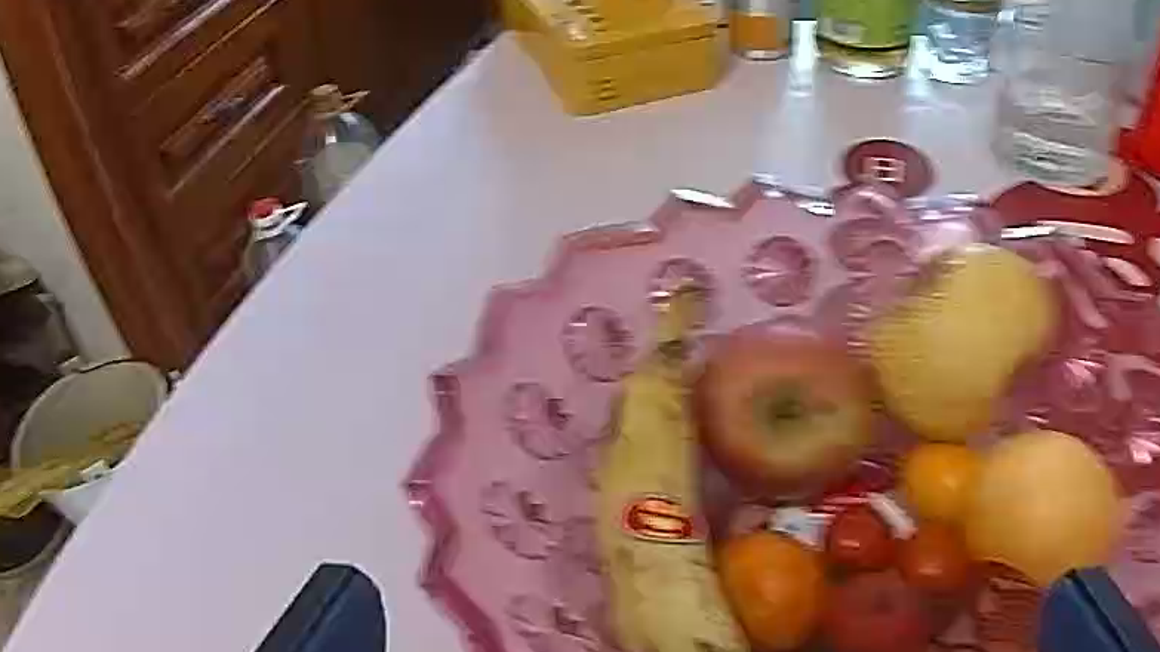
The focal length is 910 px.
> In the actual world, the yellow box at pixel (602, 22) is how far from the banana at pixel (685, 643)? [cm]
42.6
> gripper aperture needed for the red apple at pixel (782, 396)? [cm]
6.3
> I'd like the distance from the camera to the banana at pixel (685, 643). [cm]
23.2
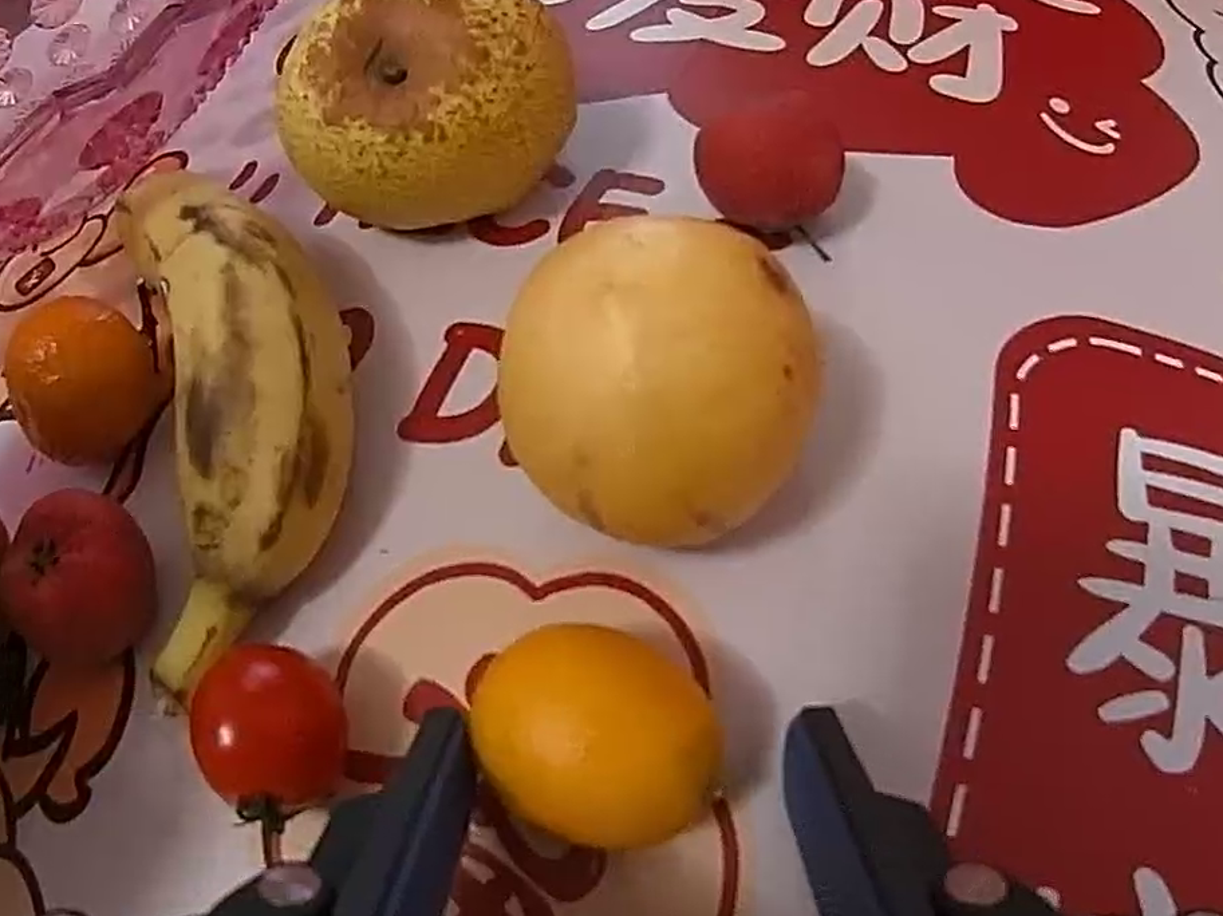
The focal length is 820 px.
> In the actual world, the small orange fruit at pixel (86, 387) is how far from the rough yellow fruit at pixel (659, 358)? [cm]
12.5
> gripper aperture needed for the rough yellow fruit at pixel (659, 358)? [cm]
4.8
> I'd like the distance from the camera to the red apple at pixel (78, 575). [cm]
12.6
